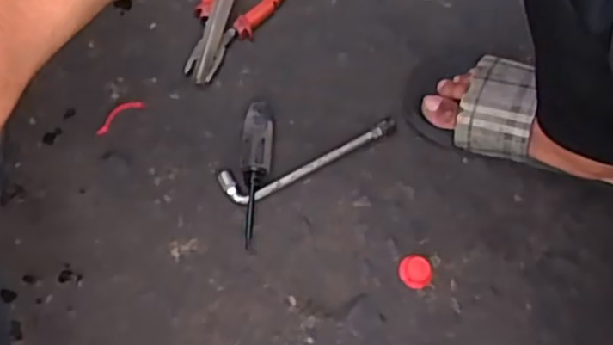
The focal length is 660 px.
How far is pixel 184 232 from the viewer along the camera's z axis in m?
0.670

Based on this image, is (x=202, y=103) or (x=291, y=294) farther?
(x=202, y=103)

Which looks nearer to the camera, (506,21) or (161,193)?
(161,193)

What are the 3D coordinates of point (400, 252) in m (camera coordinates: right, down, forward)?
(0.095, 0.081, 0.671)

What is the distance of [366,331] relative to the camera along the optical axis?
0.640 metres

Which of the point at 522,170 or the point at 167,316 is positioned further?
the point at 522,170

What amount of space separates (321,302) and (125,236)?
0.205m

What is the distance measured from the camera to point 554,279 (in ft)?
2.204

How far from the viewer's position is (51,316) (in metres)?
0.633

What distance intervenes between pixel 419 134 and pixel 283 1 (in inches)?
8.62

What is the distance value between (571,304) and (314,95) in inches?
13.50

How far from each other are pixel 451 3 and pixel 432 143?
7.30 inches

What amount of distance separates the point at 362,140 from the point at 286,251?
14.4cm

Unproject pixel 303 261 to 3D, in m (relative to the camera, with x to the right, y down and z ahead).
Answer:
(-0.003, 0.088, 0.663)

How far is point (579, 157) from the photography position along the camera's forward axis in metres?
0.641

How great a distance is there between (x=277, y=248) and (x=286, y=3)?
28.3 cm

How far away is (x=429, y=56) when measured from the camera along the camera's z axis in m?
0.752

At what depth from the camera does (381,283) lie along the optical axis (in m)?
0.658

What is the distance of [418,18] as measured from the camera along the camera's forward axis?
0.776 metres

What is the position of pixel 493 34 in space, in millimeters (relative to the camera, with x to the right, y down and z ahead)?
(216, -159, 764)

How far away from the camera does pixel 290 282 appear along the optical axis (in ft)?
2.145
